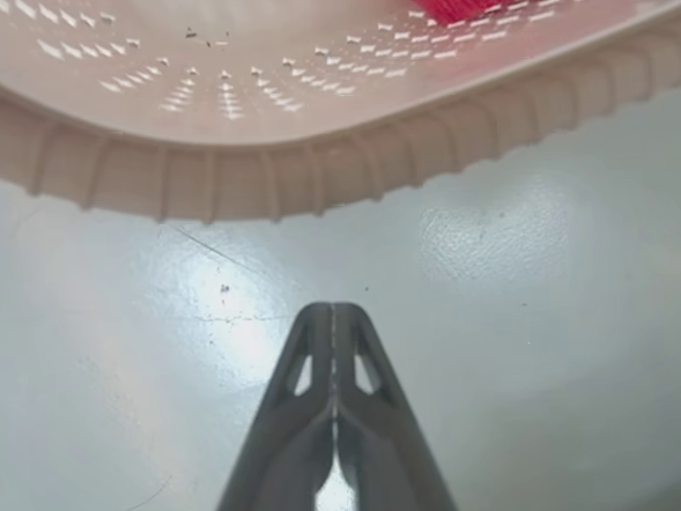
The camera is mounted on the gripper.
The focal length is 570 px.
What is the depth value of the point at (249, 298)?
A) 67 mm
B) 130 mm
C) 253 mm
C) 253 mm

What's the depth of the point at (91, 334) in this frame?
A) 245 mm
B) 167 mm
A) 245 mm

What depth would a depth sensor at the camera report for the point at (301, 246)?
A) 251 mm
B) 128 mm
A) 251 mm

What's the camera's distance to the point at (446, 379)?
A) 163 mm
B) 284 mm
C) 863 mm
D) 495 mm
B) 284 mm

